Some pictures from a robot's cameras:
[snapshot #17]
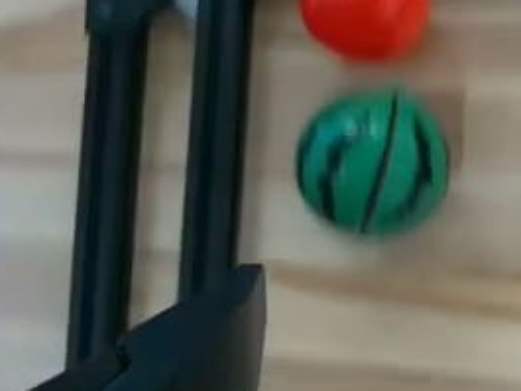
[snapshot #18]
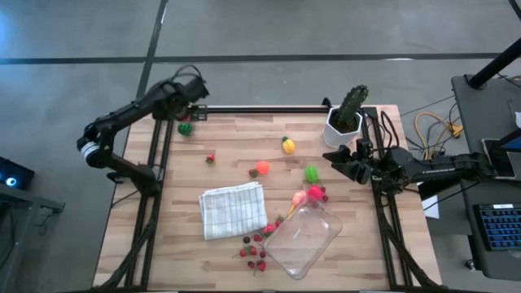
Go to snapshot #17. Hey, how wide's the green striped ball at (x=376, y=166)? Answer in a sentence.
The green striped ball at (x=376, y=166) is roughly 5.8 cm across.
